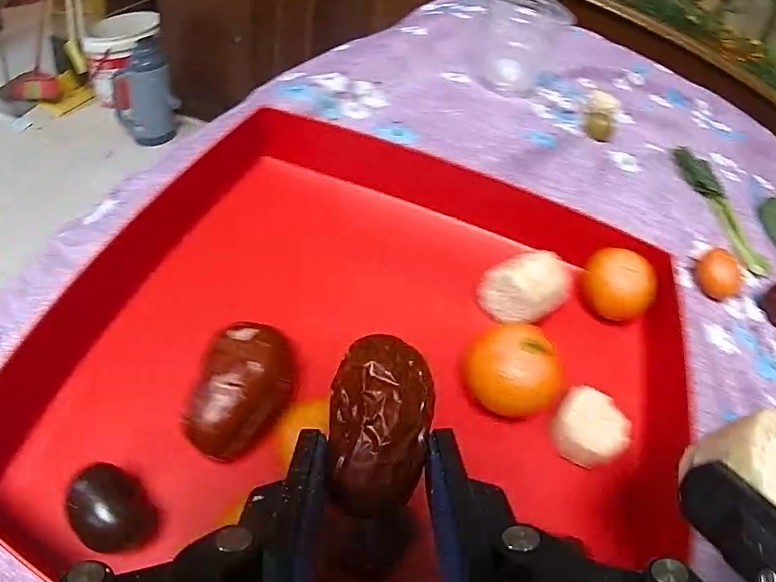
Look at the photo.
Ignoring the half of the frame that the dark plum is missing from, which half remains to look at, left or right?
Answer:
Left
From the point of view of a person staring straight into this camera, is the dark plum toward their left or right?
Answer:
Right
